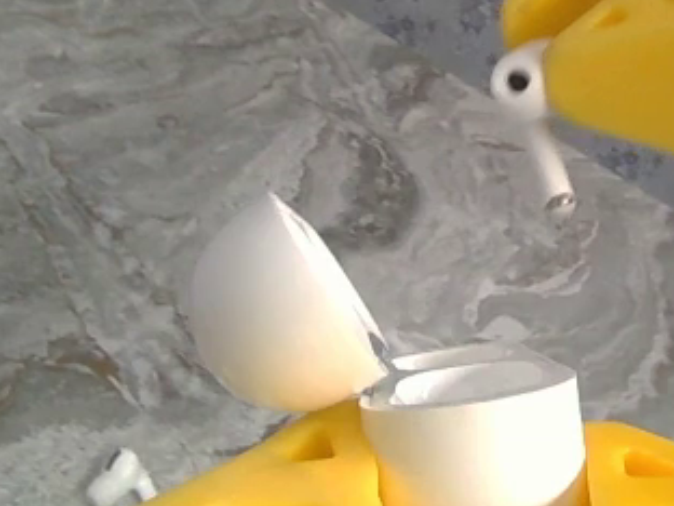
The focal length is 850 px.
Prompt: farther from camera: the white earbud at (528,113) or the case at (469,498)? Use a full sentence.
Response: Given the white earbud at (528,113) and the case at (469,498), the farther one from the lens is the white earbud.

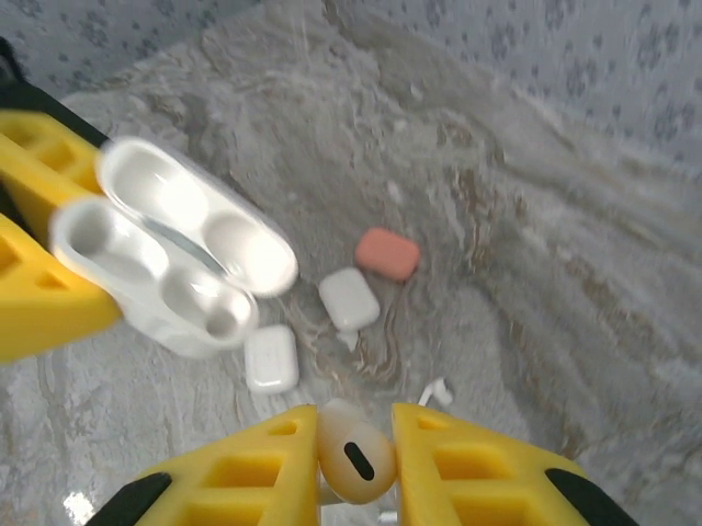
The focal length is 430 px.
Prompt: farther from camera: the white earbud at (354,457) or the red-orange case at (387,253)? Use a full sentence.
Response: Given the white earbud at (354,457) and the red-orange case at (387,253), the farther one from the lens is the red-orange case.

